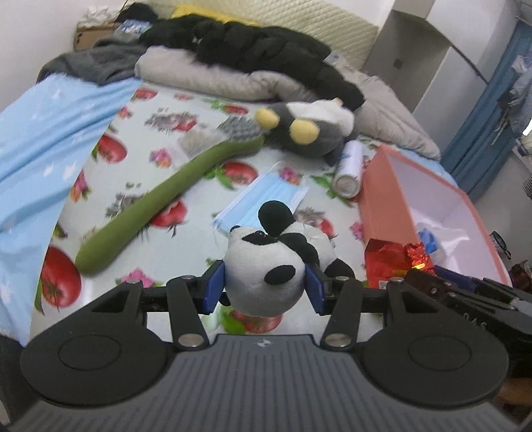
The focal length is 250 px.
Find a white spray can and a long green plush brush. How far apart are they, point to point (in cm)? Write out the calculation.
White spray can: pixel (347, 169), depth ≈ 49.9 cm
Long green plush brush: pixel (166, 196), depth ≈ 34.2 cm
Offset in the image plane ≈ 32.3 cm
Depth offset = 49.9 − 34.2 = 15.7 cm
Straight-line distance = √(offset in the image plane² + depth offset²) = √(32.3² + 15.7²) = 35.9 cm
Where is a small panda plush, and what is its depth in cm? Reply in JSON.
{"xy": [266, 272], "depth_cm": 12.8}
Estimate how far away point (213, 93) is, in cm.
65.0
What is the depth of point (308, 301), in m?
0.315
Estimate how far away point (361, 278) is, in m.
0.372
